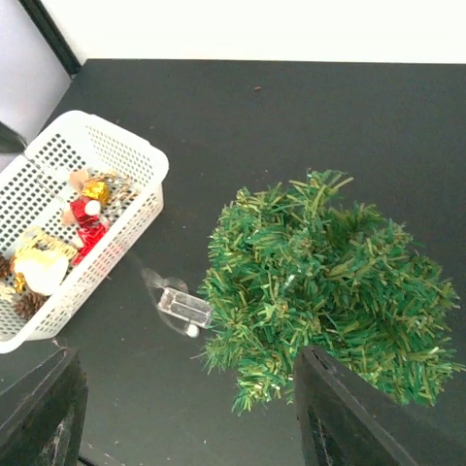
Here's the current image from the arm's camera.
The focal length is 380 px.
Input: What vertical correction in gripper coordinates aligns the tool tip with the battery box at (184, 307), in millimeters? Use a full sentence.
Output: The up/down offset of the battery box at (184, 307) from the tool axis, in the gripper frame, is 251 mm down.
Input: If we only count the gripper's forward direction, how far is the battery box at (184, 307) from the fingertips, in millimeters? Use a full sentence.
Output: The fingertips would draw even with the battery box at (184, 307) after a forward move of 361 mm.
